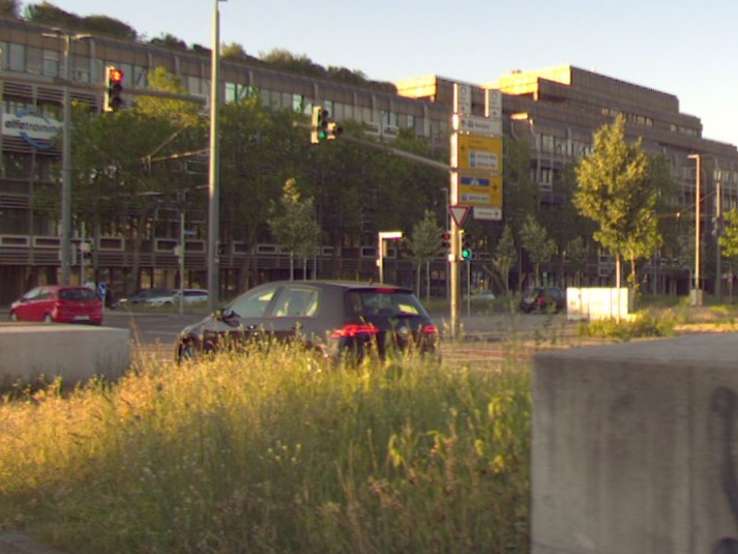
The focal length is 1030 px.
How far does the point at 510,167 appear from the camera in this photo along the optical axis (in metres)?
32.7

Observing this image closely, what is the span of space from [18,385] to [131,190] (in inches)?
2548

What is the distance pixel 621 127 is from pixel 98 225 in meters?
55.8

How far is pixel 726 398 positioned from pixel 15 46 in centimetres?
8227

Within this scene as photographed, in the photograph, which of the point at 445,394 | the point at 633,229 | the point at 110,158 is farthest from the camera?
the point at 110,158

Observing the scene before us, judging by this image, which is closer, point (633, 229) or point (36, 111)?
point (633, 229)

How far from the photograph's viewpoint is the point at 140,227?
81.3m

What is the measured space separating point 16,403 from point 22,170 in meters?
73.2

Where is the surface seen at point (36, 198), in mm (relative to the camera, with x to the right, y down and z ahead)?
(-22577, -5351, 75503)

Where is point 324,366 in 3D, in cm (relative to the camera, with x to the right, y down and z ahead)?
(-35, 74, 903)

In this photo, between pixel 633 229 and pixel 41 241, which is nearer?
pixel 633 229

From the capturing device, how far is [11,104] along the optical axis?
81976 mm

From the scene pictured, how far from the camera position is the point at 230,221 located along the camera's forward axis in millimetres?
81575

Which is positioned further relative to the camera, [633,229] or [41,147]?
[41,147]

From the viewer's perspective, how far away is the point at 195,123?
7768 centimetres

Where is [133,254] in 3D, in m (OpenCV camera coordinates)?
(-17.44, -1.72, 81.50)

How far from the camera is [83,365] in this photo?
1299cm

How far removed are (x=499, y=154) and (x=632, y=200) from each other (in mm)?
4949

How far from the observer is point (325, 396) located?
823 centimetres

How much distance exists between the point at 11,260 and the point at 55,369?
71222 millimetres

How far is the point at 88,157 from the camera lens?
7343 cm

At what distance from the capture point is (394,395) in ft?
26.1

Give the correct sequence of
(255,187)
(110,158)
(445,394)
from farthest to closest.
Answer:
1. (255,187)
2. (110,158)
3. (445,394)
